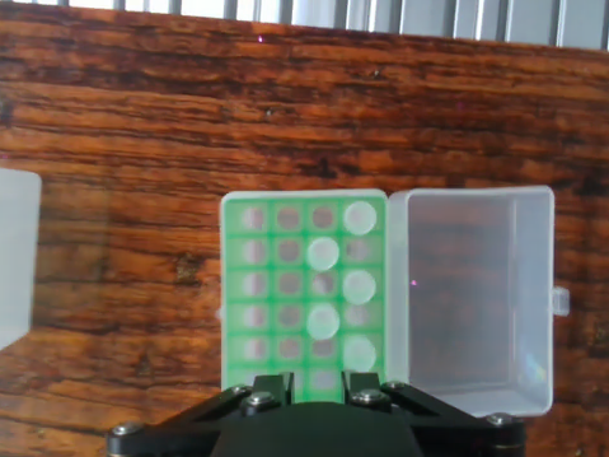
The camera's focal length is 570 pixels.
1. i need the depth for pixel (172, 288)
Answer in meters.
about 0.418 meters
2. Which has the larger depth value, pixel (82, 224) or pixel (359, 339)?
pixel (82, 224)
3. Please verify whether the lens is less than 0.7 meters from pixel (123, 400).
yes
